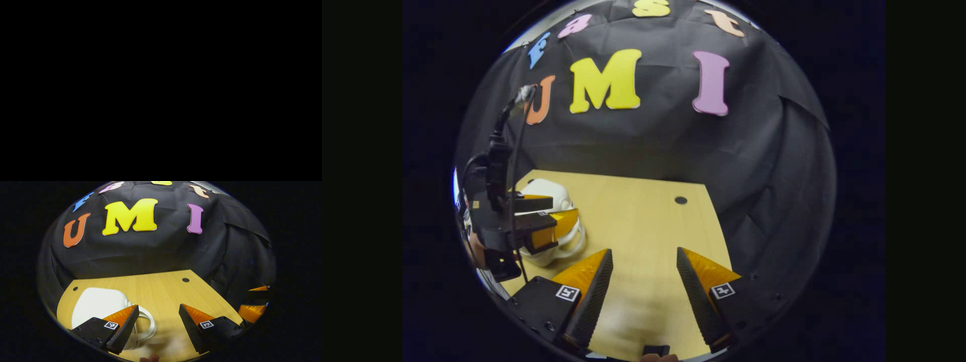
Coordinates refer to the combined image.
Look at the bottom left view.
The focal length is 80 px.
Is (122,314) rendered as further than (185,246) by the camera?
No

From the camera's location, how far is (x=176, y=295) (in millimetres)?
390

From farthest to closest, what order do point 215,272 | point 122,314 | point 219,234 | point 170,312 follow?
point 215,272
point 219,234
point 170,312
point 122,314

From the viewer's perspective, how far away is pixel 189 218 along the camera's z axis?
1.283 ft

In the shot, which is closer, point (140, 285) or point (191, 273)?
point (140, 285)

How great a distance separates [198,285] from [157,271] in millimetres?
307

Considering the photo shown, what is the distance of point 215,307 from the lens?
0.30 metres

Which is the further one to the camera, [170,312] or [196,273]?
[196,273]

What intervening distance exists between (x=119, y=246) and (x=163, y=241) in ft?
0.87

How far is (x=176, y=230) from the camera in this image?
0.43 meters

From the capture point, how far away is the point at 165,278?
531 millimetres

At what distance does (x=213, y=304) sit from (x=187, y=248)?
0.45m

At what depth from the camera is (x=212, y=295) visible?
387 mm

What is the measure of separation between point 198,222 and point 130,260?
0.56m

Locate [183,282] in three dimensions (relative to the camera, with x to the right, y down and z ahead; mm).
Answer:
(151, 73, 496)

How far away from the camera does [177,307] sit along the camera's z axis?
1.055ft

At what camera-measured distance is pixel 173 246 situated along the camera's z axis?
49.3 cm

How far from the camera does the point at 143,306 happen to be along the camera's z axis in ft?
1.05

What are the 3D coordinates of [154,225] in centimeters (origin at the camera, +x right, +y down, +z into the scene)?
(-3.3, -30.7, 38.3)

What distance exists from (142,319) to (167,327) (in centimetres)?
9.9

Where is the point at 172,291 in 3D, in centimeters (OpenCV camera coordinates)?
(6.3, 11.8, 42.0)

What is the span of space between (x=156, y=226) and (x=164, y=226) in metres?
0.05

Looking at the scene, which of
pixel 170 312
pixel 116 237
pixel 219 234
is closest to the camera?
pixel 170 312
